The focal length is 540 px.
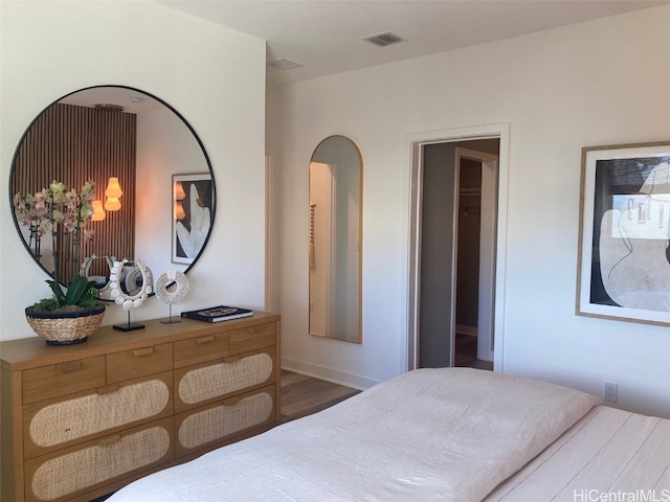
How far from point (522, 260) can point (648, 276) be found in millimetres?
729

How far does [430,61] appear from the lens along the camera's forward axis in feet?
12.9

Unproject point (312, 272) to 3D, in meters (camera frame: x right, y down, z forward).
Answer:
(-0.20, 0.19, 4.71)

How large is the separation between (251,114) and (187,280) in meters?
1.20

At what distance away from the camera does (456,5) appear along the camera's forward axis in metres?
3.02

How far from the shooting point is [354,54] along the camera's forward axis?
393 cm

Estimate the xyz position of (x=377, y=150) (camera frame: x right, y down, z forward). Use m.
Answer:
(0.33, -0.79, 4.25)

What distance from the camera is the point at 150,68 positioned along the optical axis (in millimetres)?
3035

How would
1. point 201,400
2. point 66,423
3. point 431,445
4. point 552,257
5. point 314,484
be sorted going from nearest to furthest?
point 314,484
point 431,445
point 66,423
point 201,400
point 552,257

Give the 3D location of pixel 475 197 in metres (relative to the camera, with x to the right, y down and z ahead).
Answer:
(1.69, -0.65, 6.52)

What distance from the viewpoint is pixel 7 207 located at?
2492mm

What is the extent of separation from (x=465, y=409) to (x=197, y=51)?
2551 mm

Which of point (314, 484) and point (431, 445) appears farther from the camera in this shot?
point (431, 445)

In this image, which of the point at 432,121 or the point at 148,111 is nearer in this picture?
the point at 148,111

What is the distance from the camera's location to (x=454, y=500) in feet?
4.60

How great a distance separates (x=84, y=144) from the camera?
2.76 meters

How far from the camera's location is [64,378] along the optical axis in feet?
7.54

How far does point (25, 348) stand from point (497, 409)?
6.56 ft

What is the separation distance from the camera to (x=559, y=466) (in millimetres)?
1656

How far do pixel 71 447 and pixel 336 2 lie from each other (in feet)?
8.43

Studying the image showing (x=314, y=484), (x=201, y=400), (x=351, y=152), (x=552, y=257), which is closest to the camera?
(x=314, y=484)

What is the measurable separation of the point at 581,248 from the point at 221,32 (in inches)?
101

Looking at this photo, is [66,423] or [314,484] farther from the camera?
[66,423]
